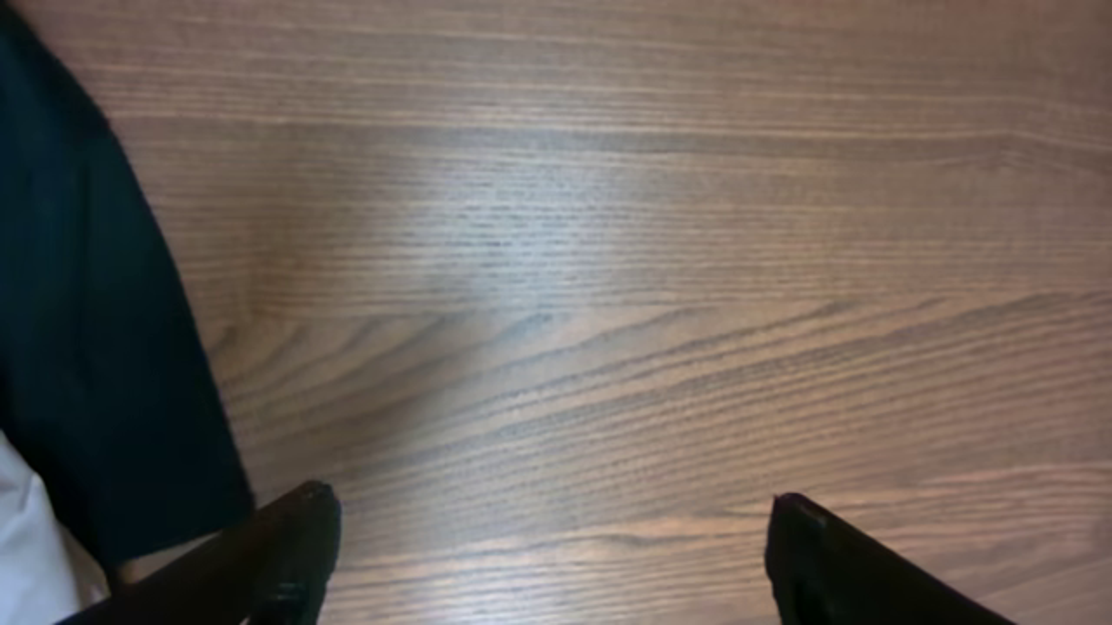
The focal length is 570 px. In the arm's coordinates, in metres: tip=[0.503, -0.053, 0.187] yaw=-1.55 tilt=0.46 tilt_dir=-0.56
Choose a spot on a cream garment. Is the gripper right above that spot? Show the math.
Cream garment: pixel (52, 578)
Where the gripper would land: (455, 351)
Offset right in the picture ≈ -0.158 m
Offset up in the picture ≈ -0.081 m
Picture right, in the arm's axes = (cos(yaw), sin(yaw)) = (cos(-1.55), sin(-1.55)) = (0.021, -1.000)
Picture up, in the arm's axes = (-sin(yaw), cos(yaw)) = (1.000, 0.021)
Move = offset right × picture right + offset up × picture up = -0.158 × (0.021, -1.000) + (-0.081) × (1.000, 0.021) = (-0.084, 0.156) m
Target = tip + move = (0.503, -0.053) + (-0.084, 0.156) = (0.419, 0.103) m
Length of the move = √((-0.084)² + 0.156²) = 0.177 m
Lined up (within 0.02 m)? 0.177 ≥ 0.02, so no
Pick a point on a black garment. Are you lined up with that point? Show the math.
Black garment: pixel (113, 424)
Where the gripper would land: (455, 351)
Offset right in the picture ≈ -0.144 m
Offset up in the picture ≈ -0.026 m
Picture right, in the arm's axes = (cos(yaw), sin(yaw)) = (cos(-1.55), sin(-1.55)) = (0.021, -1.000)
Picture up, in the arm's axes = (-sin(yaw), cos(yaw)) = (1.000, 0.021)
Move = offset right × picture right + offset up × picture up = -0.144 × (0.021, -1.000) + (-0.026) × (1.000, 0.021) = (-0.029, 0.143) m
Target = tip + move = (0.503, -0.053) + (-0.029, 0.143) = (0.474, 0.090) m
Length of the move = √((-0.029)² + 0.143²) = 0.146 m
Lined up (within 0.02 m)? 0.146 ≥ 0.02, so no
